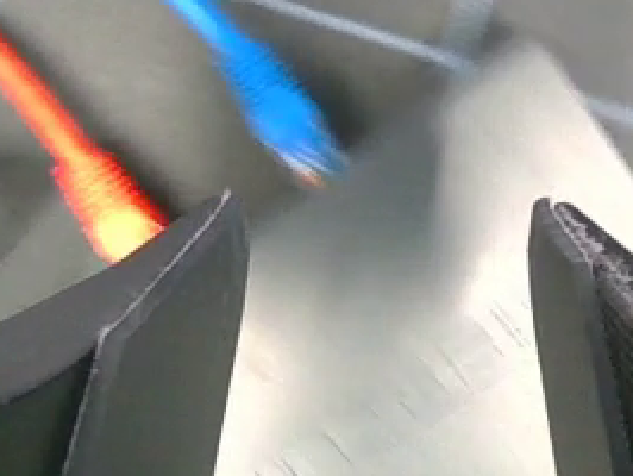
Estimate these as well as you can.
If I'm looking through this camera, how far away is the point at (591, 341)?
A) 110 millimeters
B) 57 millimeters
A)
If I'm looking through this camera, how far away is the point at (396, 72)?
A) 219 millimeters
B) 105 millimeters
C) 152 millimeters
A)
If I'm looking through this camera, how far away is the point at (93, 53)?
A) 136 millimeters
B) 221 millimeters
B)
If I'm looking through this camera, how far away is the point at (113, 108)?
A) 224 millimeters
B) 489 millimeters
A)
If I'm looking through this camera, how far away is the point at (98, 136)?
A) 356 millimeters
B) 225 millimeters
B)
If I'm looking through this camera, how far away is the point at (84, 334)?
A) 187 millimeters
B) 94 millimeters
B)
